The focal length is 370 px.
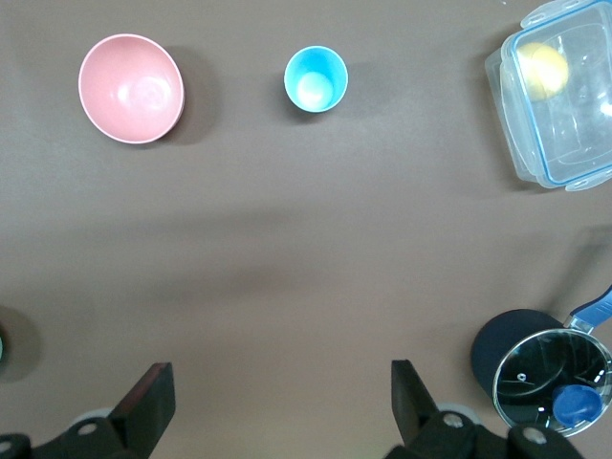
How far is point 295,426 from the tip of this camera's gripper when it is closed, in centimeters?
53.4

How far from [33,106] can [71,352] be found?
1.261ft

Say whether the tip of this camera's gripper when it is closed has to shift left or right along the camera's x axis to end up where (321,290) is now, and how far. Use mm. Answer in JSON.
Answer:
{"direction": "right", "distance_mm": 32}

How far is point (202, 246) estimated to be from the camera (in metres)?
0.565

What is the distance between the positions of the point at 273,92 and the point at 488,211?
36.5 cm

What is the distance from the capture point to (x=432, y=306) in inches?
23.02

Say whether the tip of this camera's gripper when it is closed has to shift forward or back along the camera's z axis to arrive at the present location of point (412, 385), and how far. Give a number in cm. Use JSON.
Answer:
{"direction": "back", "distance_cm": 3.8}

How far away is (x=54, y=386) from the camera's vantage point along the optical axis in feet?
2.005

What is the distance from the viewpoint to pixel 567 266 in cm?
57.3

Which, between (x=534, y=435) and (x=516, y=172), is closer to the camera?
(x=534, y=435)

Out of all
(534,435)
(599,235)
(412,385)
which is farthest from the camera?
(599,235)

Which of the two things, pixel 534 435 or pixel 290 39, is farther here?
pixel 290 39

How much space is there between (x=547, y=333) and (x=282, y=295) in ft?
1.254

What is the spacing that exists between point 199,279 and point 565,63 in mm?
593

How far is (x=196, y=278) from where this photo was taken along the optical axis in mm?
575

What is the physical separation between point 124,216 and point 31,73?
9.25 inches

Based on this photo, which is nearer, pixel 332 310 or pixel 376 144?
pixel 376 144

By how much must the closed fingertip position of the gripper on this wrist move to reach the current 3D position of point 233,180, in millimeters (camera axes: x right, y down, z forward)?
(-99, -135, 383)

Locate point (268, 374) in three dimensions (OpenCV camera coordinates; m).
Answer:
(-0.066, 0.235, 0.606)

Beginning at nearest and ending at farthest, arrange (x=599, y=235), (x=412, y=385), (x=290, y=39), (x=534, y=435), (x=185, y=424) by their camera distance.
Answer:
(x=534, y=435) → (x=412, y=385) → (x=290, y=39) → (x=599, y=235) → (x=185, y=424)

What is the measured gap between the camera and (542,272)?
57.4 cm

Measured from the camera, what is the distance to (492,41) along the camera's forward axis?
0.513 m

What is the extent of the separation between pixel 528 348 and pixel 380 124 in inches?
15.40

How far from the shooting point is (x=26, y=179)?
1.791 feet

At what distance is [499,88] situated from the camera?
0.503 meters

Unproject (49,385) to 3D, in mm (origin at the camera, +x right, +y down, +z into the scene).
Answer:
(-432, 258, 611)

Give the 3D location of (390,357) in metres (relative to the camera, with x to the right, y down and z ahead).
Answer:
(0.134, 0.205, 0.600)
